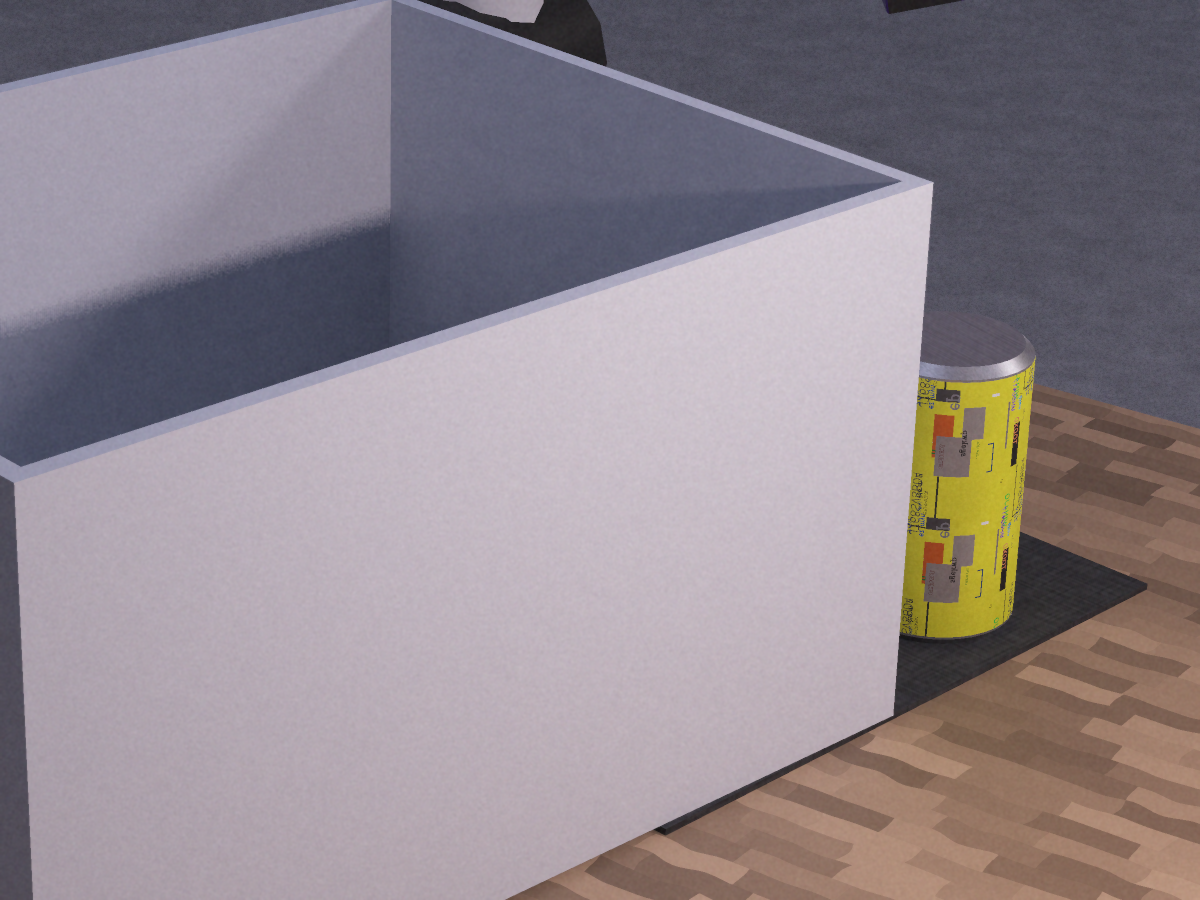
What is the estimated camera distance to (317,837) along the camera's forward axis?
111.0cm

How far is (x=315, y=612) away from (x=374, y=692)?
0.04 m

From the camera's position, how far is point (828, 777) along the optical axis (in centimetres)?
127.8

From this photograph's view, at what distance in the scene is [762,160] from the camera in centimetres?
127.7

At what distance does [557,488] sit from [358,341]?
13.49 inches

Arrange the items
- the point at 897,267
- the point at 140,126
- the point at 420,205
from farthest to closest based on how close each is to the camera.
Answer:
the point at 420,205 > the point at 140,126 > the point at 897,267

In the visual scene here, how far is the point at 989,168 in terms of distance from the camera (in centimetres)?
457.0

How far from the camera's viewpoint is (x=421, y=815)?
1142 millimetres

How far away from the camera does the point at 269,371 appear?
143.1cm

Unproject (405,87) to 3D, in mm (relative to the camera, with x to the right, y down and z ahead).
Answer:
(-82, -152, 1421)

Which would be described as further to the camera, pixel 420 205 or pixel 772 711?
pixel 420 205

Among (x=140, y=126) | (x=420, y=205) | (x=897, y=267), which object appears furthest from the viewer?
(x=420, y=205)

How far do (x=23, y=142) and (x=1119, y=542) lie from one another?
504mm

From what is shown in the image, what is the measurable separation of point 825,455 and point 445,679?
0.610 ft

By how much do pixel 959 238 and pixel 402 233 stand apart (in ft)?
9.62

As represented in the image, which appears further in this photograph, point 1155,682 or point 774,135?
point 1155,682

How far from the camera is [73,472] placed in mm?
986

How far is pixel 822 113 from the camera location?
4.76 meters

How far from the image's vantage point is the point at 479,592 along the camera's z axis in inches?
44.35

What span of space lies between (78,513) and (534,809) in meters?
0.25

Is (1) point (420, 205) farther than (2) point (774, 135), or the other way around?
(1) point (420, 205)

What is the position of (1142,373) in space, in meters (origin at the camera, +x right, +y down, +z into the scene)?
(0.630, -0.089, 3.937)

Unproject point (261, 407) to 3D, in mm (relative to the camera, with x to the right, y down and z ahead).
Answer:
(-103, -13, 1030)
